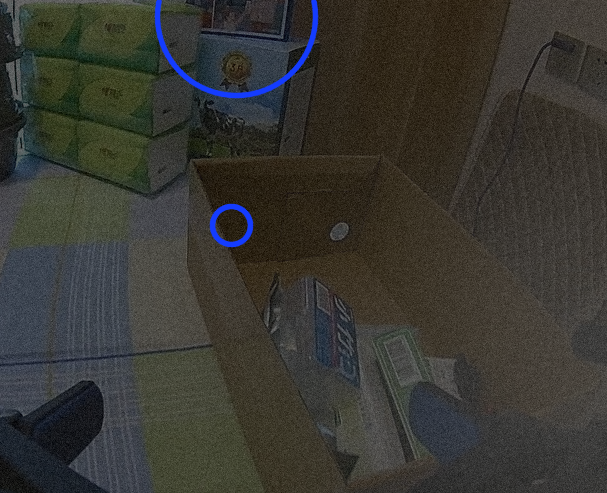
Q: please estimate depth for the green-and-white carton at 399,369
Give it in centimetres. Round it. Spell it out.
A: Thirty-two centimetres
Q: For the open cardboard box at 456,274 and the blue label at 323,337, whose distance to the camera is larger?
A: The open cardboard box
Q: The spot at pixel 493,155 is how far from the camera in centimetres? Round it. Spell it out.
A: Ninety centimetres
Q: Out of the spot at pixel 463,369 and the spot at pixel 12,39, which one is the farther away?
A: The spot at pixel 12,39
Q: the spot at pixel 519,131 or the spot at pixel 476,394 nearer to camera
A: The spot at pixel 476,394
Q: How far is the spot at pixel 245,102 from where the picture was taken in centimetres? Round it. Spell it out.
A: Sixty-three centimetres
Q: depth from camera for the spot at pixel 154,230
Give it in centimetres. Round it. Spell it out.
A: Fifty-six centimetres
